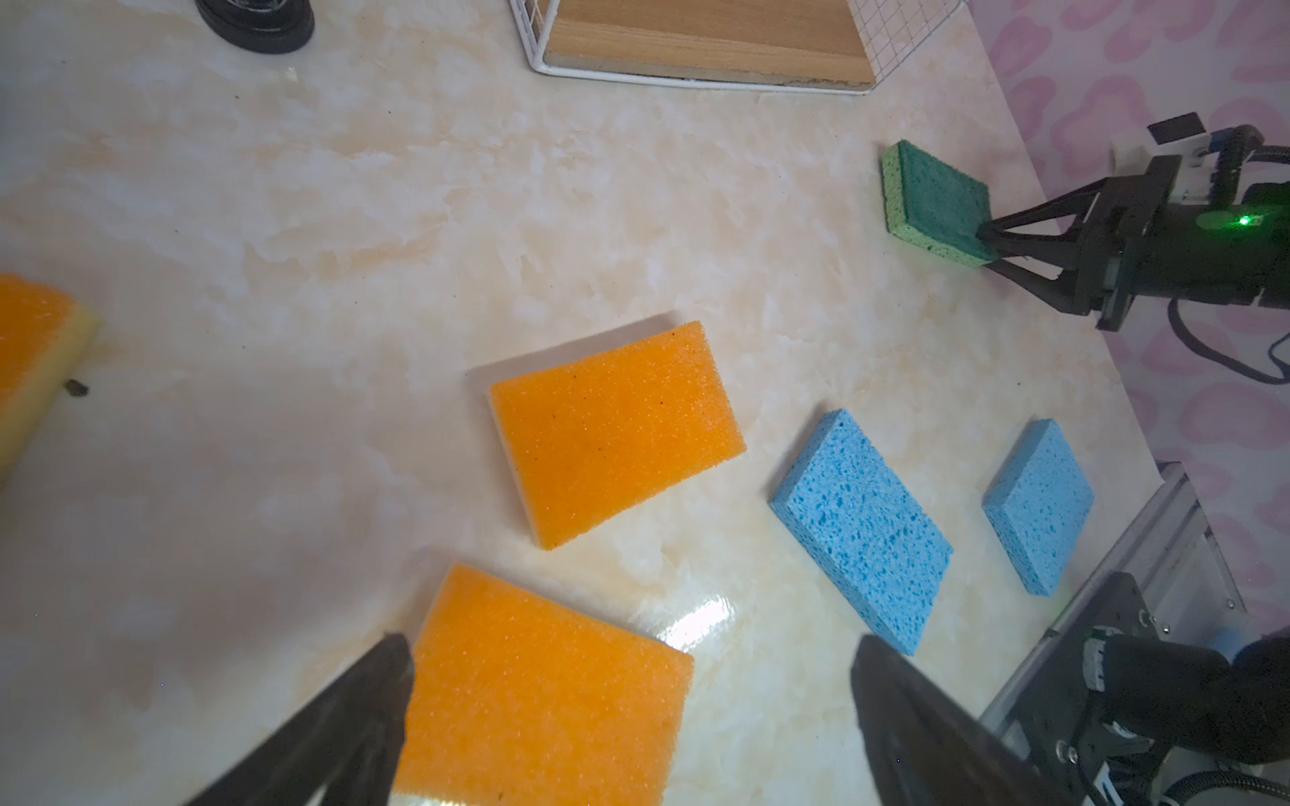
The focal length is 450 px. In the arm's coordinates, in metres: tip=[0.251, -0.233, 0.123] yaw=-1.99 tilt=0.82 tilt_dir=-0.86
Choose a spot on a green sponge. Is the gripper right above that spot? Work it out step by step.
Green sponge: pixel (938, 203)
Where the gripper would land: (522, 600)
Offset right in the image ≈ 0.322 m
Offset up in the image ≈ 0.263 m
Image right, in the arm's axes = (cos(yaw), sin(yaw)) = (cos(-1.99), sin(-1.99)) = (-0.407, -0.913)
Image up, in the arm's axes = (-sin(yaw), cos(yaw)) = (0.913, -0.407)
Move = offset right × image right + offset up × image up = 0.322 × (-0.407, -0.913) + 0.263 × (0.913, -0.407) = (0.109, -0.401) m
Target = tip + move = (0.251, -0.233) + (0.109, -0.401) = (0.360, -0.634) m
Distance to move = √(0.109² + (-0.401)²) = 0.416 m
Lined up (within 0.02 m)? 0.416 ≥ 0.02, so no
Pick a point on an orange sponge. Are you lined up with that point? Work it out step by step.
Orange sponge: pixel (615, 424)
Where the gripper would land: (522, 600)
Offset right in the image ≈ 0.039 m
Offset up in the image ≈ 0.070 m
Image right, in the arm's axes = (cos(yaw), sin(yaw)) = (cos(-1.99), sin(-1.99)) = (-0.407, -0.913)
Image up, in the arm's axes = (-sin(yaw), cos(yaw)) = (0.913, -0.407)
Move = offset right × image right + offset up × image up = 0.039 × (-0.407, -0.913) + 0.070 × (0.913, -0.407) = (0.048, -0.064) m
Target = tip + move = (0.251, -0.233) + (0.048, -0.064) = (0.299, -0.297) m
Distance to move = √(0.048² + (-0.064)²) = 0.080 m
Lined up (within 0.02 m)? 0.080 ≥ 0.02, so no
